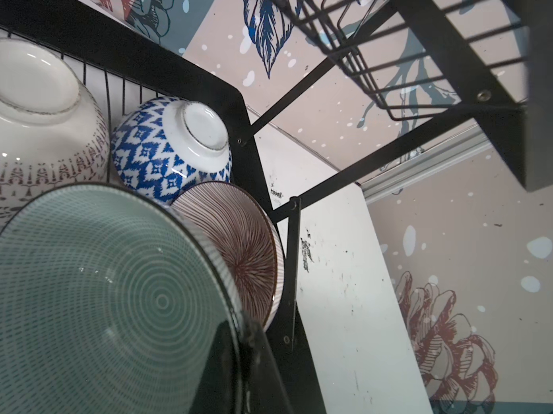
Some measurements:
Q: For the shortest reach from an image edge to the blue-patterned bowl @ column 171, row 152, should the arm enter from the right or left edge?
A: left
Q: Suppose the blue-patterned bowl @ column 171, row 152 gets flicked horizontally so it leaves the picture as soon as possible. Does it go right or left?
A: left
